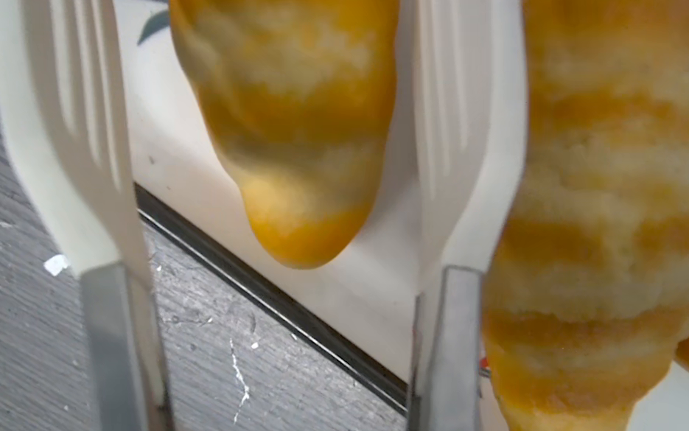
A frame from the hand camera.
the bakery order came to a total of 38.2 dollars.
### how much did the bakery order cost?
the bakery order cost 38.2 dollars.

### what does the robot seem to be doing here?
it seems to be lining up to grab a piece of bread or pastry.

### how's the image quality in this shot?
it's a bit soft and blurry up close, but bright enough to make things out.

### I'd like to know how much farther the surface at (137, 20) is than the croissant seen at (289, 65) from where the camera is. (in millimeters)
33 millimeters

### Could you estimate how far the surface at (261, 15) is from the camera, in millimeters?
121 millimeters

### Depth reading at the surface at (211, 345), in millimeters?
178 millimeters

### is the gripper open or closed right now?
it's open

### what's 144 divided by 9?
it's 16

